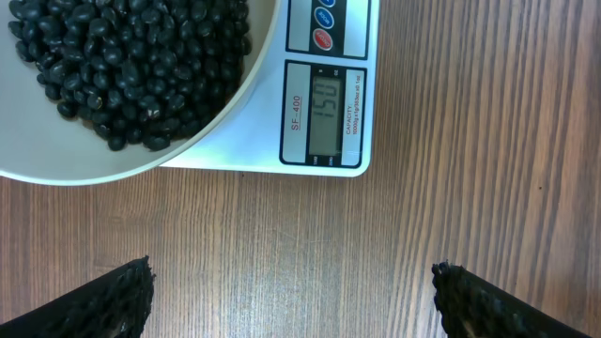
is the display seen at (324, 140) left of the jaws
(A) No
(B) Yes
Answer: A
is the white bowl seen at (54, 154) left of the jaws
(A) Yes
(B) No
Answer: A
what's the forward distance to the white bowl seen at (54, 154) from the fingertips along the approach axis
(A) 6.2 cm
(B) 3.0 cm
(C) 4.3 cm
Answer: A
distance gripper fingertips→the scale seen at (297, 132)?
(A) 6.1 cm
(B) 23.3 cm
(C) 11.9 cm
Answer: C
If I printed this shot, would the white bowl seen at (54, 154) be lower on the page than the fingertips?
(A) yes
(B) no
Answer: B
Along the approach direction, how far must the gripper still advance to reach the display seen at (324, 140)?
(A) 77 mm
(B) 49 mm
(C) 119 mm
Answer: C
